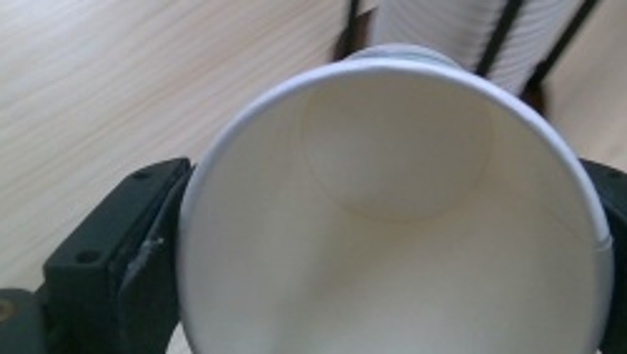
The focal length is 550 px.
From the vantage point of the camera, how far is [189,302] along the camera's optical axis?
8.5cm

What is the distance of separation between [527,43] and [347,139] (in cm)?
9.4

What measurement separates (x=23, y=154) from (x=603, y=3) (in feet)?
1.06

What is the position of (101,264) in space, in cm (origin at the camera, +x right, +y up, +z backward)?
(-2.6, -1.1, -6.6)

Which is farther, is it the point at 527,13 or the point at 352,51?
the point at 352,51

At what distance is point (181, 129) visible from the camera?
243mm

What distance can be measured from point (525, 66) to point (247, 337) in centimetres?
17.2

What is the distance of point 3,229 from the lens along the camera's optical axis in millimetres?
210

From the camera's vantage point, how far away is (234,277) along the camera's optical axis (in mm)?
96

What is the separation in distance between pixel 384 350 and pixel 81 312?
55 millimetres

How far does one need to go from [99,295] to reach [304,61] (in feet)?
0.71

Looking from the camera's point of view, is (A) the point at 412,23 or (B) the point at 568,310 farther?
(A) the point at 412,23

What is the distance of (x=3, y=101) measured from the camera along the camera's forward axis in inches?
9.45

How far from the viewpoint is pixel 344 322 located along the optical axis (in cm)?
10.7

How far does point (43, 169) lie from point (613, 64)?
29.0 centimetres

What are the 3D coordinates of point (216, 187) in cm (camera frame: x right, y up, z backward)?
(-1.5, -0.2, -8.7)

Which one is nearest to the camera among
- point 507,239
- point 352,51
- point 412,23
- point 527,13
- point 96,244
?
point 96,244

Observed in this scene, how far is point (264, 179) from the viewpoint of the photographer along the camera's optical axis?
0.11 metres

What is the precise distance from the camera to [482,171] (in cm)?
12.7

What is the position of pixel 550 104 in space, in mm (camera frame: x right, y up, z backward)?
(120, 37, -274)

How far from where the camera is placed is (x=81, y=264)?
6.7 cm

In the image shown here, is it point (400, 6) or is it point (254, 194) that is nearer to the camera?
point (254, 194)

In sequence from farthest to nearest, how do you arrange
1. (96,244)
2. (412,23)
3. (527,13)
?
(412,23)
(527,13)
(96,244)
